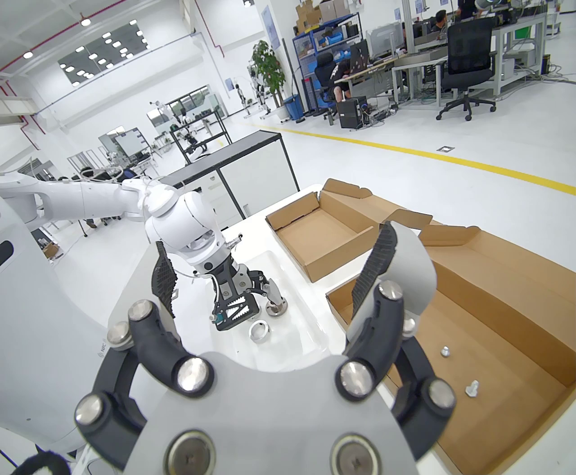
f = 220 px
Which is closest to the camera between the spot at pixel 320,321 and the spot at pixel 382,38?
the spot at pixel 320,321
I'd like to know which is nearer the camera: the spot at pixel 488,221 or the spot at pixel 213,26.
the spot at pixel 488,221
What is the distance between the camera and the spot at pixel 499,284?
0.36 m
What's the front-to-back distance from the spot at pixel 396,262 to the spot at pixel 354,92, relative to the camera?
3.62 m
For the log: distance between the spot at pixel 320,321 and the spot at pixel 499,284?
0.35 m
